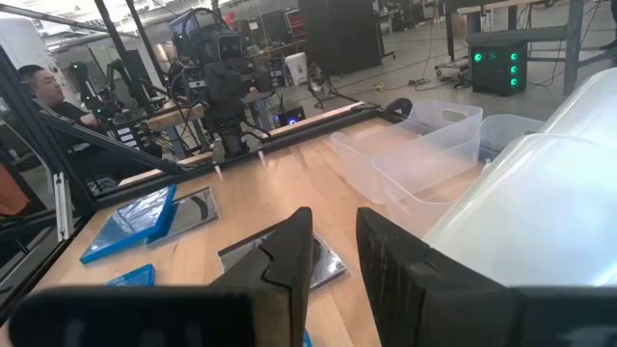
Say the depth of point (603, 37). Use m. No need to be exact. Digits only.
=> 3.40
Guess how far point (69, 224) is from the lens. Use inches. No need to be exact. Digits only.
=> 25
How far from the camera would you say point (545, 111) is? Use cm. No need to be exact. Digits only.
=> 276
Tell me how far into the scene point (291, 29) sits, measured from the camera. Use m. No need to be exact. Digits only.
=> 4.64
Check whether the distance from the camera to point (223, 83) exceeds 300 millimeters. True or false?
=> true
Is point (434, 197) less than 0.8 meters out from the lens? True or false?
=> true
